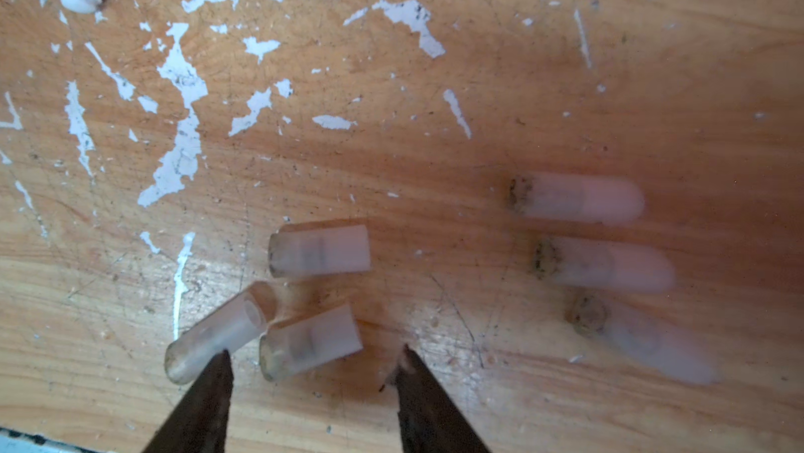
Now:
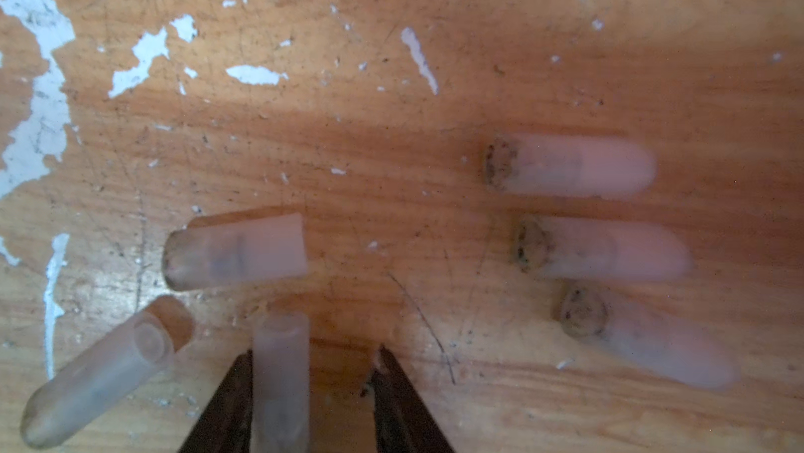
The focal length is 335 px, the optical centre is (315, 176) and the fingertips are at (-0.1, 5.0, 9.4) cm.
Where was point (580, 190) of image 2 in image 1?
[585, 217]
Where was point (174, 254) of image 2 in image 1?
[275, 249]
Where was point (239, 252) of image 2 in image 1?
[321, 251]
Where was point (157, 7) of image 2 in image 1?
[265, 73]
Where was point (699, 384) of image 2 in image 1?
[689, 382]
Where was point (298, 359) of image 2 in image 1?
[350, 339]
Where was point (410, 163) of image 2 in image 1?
[449, 191]
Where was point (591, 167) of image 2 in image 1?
[593, 199]
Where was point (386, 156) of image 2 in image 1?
[430, 185]
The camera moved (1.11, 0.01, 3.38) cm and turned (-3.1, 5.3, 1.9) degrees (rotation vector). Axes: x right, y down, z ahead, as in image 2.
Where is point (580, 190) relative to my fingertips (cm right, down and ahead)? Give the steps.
Match in image 1: (585, 217)
Lens distortion: small
Corrected for the turn = (585, 217) rotated by (3.1, -5.3, -1.9) degrees = (537, 189)
Disparity in x = 537 - 580 = -43 px
Pixels from centre = 537 - 315 = 222 px
Depth = (focal length · move right - pixels from centre · move ahead) / disparity = (335 · 1.11 - 222 · 3.38) / (-43) = (371.85 - 750.36) / (-43) = -378.51 / (-43) = 8.8 cm
Right of the camera = (x - centre x) · depth / focal length = (580 - 315) · 8.8 / 335 = 7.0 cm
Down from the camera = (y - centre y) · depth / focal length = (190 - 176) · 8.8 / 335 = 0.4 cm
From the fingertips = (right, down, depth) - fingertips = (7.0, 0.4, 8.8) - (-0.1, 5.0, 9.4) = (7.1, -4.6, -0.6) cm
Between the fingers? no
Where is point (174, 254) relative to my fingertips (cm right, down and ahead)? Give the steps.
Match in image 1: (275, 249)
Lens distortion: small
Corrected for the turn = (275, 249) rotated by (3.1, -5.3, -1.9) degrees = (246, 233)
Disparity in x = 246 - 174 = 72 px
Pixels from centre = 246 - 315 = -69 px
Depth = (focal length · move right - pixels from centre · move ahead) / disparity = (335 · 1.11 - (-69) · 3.38) / 72 = (371.85 - (-233.22)) / 72 = 605.07 / 72 = 8.4 cm
Right of the camera ≈ -3.5 cm
Down from the camera ≈ 1.8 cm
From the fingertips = (right, down, depth) - fingertips = (-3.5, 1.8, 8.4) - (-0.1, 5.0, 9.4) = (-3.4, -3.2, -1.0) cm
Between the fingers? no
